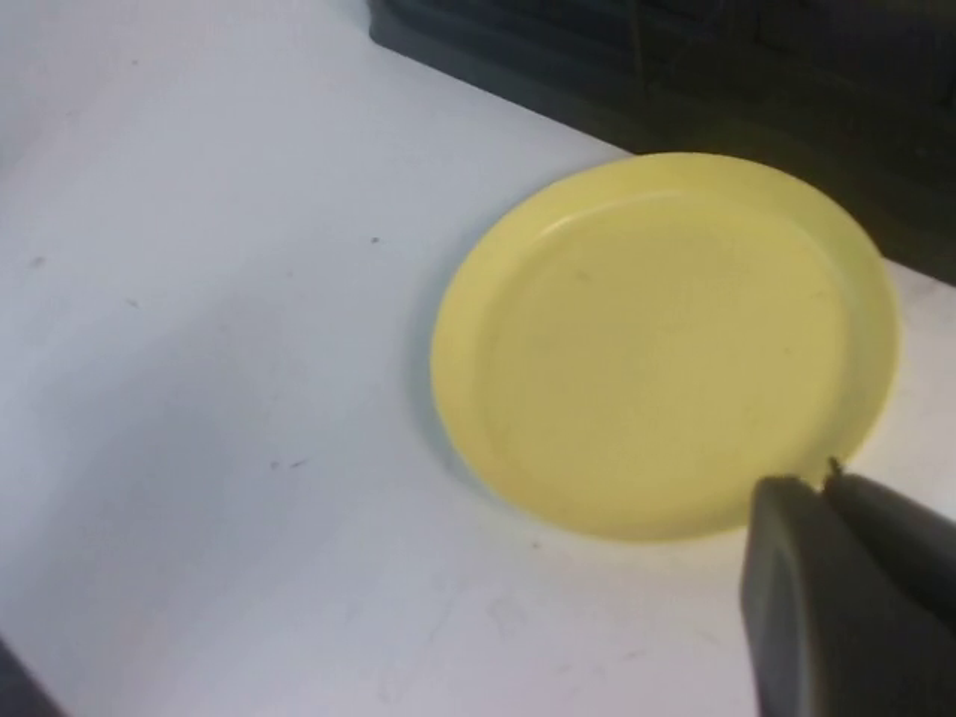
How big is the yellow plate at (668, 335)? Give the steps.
Real span ≈ 19.1 cm
Edge pixels: (432, 346), (896, 346)
Span in pixels = 896 - 432 = 464 px
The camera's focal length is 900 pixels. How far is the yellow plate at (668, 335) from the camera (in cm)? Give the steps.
Distance = focal length · real span / span in pixels = 900 · 19.1 / 464 = 37.0 cm
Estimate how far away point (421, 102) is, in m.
0.51
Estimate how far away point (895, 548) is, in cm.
9.4
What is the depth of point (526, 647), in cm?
34.2
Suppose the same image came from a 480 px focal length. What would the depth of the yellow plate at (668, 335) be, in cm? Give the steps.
Distance = focal length · real span / span in pixels = 480 · 19.1 / 464 = 19.8 cm
